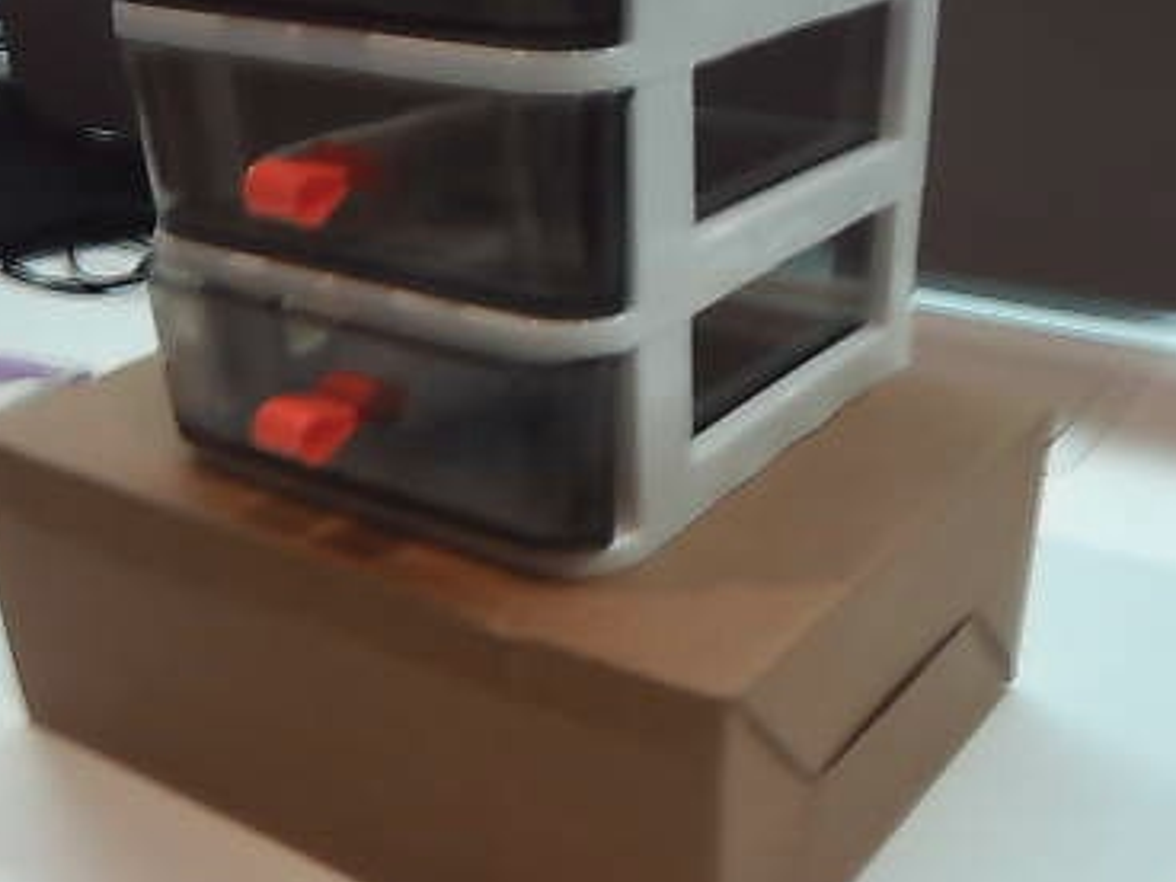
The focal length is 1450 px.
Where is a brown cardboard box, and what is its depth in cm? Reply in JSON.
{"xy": [634, 774], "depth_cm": 28.0}
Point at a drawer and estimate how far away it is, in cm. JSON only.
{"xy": [487, 442], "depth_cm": 29.6}
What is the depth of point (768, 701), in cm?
28.0
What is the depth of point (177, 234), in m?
0.32
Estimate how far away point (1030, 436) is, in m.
0.37
